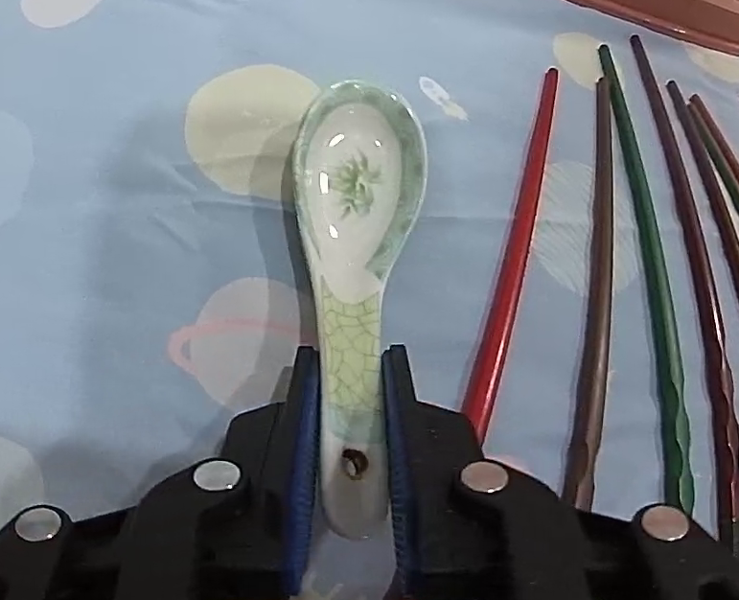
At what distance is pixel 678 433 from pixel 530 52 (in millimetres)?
146

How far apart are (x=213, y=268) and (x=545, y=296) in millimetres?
92

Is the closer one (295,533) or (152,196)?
(295,533)

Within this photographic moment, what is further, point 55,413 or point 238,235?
point 238,235

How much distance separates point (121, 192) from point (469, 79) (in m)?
0.12

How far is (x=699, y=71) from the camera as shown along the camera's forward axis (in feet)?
0.77

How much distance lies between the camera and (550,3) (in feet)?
0.73

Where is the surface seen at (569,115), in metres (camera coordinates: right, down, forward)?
(0.073, -0.065, 0.197)

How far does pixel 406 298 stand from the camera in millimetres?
153

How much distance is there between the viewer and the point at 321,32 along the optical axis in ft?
0.59

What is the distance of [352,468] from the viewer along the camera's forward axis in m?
0.12

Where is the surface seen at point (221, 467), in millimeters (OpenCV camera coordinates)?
(-21, 25, 82)

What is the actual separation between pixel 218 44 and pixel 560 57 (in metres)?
0.13

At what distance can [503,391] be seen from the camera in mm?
150

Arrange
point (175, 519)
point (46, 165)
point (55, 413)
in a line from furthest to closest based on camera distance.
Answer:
point (46, 165) → point (55, 413) → point (175, 519)

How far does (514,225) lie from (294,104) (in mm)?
75

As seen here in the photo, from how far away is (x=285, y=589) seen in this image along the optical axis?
7.1 cm

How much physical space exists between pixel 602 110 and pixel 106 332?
0.600ft

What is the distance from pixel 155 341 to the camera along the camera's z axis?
0.433 ft

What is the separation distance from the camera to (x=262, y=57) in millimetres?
171

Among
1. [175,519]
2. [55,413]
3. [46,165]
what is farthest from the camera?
[46,165]

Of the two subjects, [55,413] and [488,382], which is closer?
[55,413]

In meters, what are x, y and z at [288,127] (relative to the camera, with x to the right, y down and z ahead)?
(-0.023, -0.049, 0.163)
